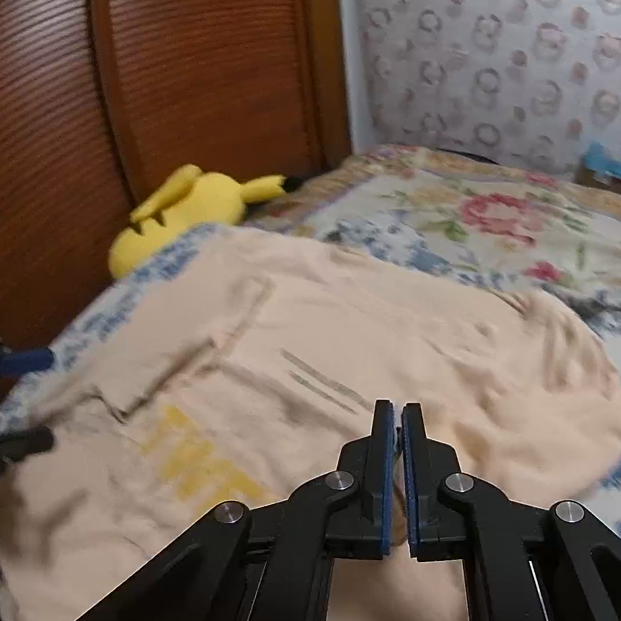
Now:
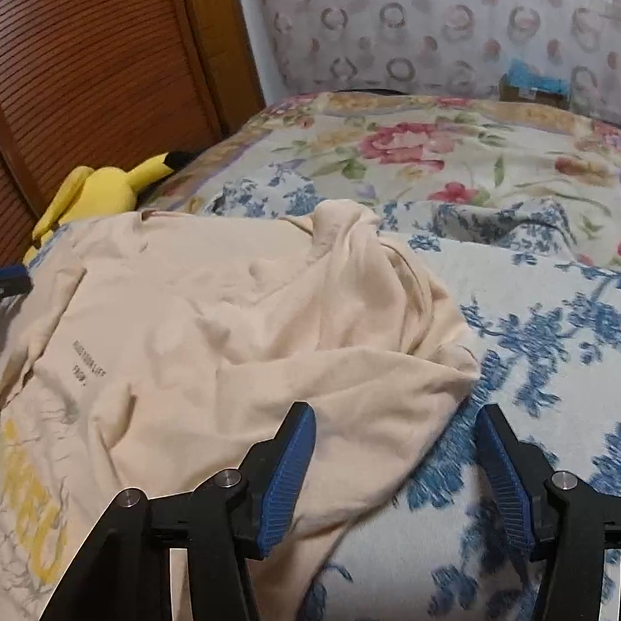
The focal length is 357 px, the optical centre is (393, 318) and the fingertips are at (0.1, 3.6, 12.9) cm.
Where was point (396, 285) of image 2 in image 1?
[597, 359]
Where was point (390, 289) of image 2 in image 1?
[595, 361]
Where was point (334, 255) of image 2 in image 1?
[556, 334]
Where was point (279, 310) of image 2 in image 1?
[519, 364]
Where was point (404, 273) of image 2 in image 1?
[599, 353]
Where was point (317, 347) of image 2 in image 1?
[553, 392]
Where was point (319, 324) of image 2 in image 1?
[554, 377]
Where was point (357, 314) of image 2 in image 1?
[580, 374]
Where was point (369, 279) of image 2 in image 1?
[585, 354]
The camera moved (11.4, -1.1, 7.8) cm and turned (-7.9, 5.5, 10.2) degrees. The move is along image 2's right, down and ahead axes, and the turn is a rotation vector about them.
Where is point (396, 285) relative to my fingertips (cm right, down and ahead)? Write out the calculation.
Same point in image 1: (597, 359)
Lens distortion: too large to triangulate
Estimated depth ≈ 14.2 cm
Right of the camera = (x − centre x) × depth ÷ focal length = (396 − 393) × 14.2 ÷ 357 = 0.1 cm
Down from the camera = (y − centre y) × depth ÷ focal length = (285 − 318) × 14.2 ÷ 357 = -1.3 cm
From the fingertips = (right, down, depth) − fingertips = (0.1, -1.3, 14.2) − (0.1, 3.6, 12.9) = (0.0, -4.9, 1.3) cm
Is that point where the fingertips would close? no
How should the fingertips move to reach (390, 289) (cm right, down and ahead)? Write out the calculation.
Same point in image 1: (595, 361)
Lens distortion: too large to triangulate
Estimated depth ≈ 14.2 cm
Right of the camera = (x − centre x) × depth ÷ focal length = (390 − 393) × 14.2 ÷ 357 = -0.1 cm
Down from the camera = (y − centre y) × depth ÷ focal length = (289 − 318) × 14.2 ÷ 357 = -1.2 cm
From the fingertips = (right, down, depth) − fingertips = (-0.1, -1.2, 14.2) − (0.1, 3.6, 12.9) = (-0.2, -4.8, 1.3) cm
Is that point where the fingertips would close? no
